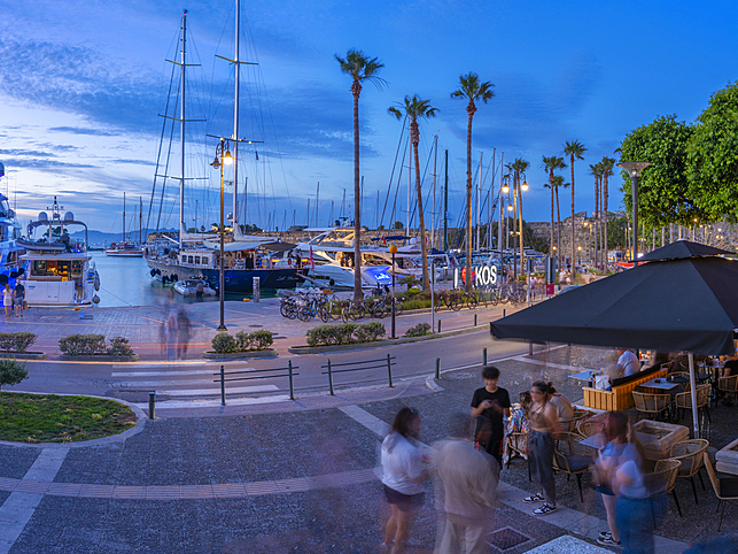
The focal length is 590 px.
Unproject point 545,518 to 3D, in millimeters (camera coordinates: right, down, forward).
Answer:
(2056, 2839, 7103)

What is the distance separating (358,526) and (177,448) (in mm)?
4129

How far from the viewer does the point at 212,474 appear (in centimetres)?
851

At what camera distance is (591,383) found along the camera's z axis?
12.1 meters

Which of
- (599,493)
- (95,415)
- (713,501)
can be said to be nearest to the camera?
(599,493)

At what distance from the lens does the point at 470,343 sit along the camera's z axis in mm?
22865

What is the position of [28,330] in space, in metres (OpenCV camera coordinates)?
(-14.28, 2.24, 23.58)

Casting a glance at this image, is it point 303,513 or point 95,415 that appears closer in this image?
point 303,513

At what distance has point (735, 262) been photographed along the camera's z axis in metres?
9.64

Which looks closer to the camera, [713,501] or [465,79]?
[713,501]

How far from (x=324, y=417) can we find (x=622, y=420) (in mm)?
7009

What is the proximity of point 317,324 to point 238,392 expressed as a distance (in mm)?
13269

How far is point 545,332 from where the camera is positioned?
750cm

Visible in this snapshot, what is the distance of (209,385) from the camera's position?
15286 mm

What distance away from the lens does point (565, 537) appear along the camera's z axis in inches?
262

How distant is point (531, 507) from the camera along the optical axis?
7.42m

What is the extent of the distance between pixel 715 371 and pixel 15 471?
1374 cm

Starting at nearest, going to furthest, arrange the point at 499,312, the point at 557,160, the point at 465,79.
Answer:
1. the point at 499,312
2. the point at 465,79
3. the point at 557,160

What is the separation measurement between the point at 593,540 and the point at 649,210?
677 inches

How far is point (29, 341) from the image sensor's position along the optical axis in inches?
744

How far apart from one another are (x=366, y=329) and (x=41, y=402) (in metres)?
12.7

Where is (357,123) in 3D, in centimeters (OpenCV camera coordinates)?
(-72, -879, 3383)
